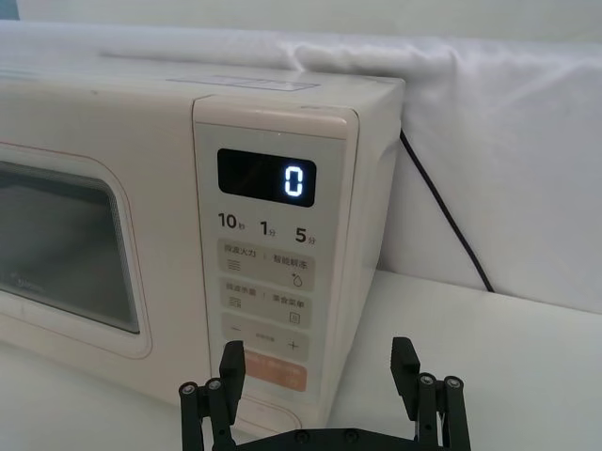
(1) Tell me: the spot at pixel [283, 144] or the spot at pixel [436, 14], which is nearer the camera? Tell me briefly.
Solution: The spot at pixel [283, 144].
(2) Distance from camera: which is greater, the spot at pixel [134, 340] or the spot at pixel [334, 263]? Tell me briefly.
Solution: Probably the spot at pixel [134, 340].
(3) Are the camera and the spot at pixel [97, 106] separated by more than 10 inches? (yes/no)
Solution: No.
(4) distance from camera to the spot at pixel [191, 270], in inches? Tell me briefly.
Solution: Roughly 9.0 inches from the viewpoint.
